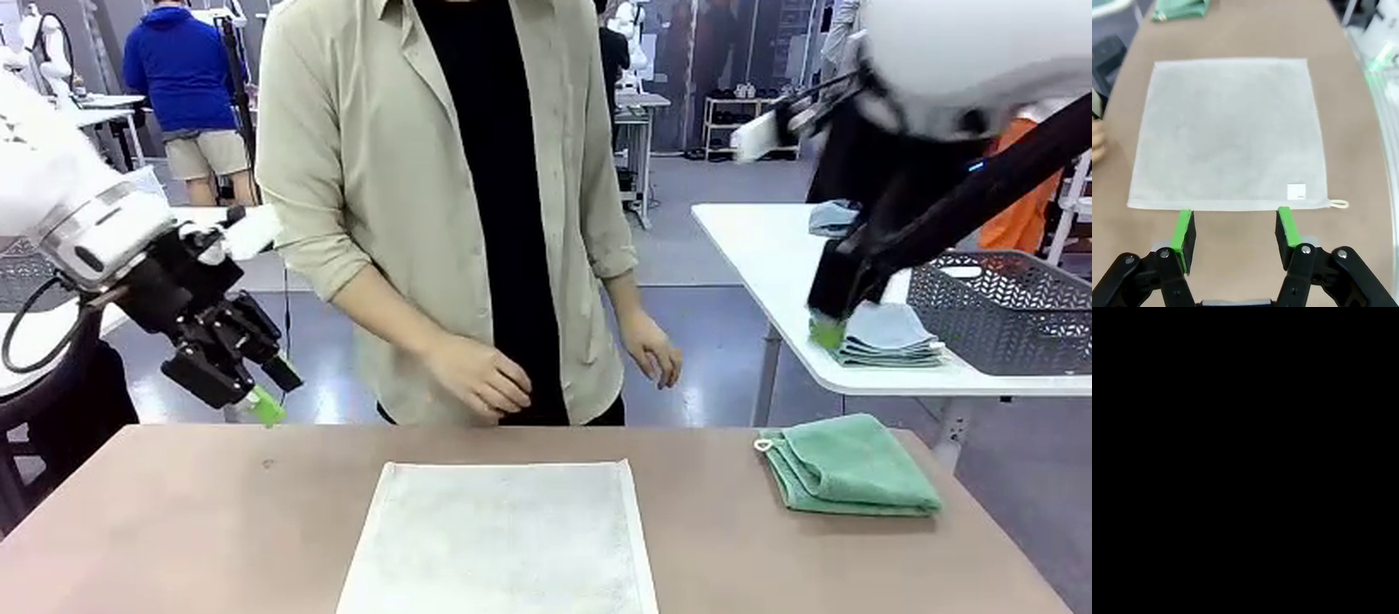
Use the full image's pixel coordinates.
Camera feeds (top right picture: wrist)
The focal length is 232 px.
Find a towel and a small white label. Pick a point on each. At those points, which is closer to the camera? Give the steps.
Towel: at (1230, 128), depth ≈ 43.6 cm
Small white label: at (1297, 190), depth ≈ 38.9 cm
Compare the depths: 38.9 < 43.6
Answer: small white label
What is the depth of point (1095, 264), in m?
0.346
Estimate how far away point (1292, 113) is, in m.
0.445
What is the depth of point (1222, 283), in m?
0.338
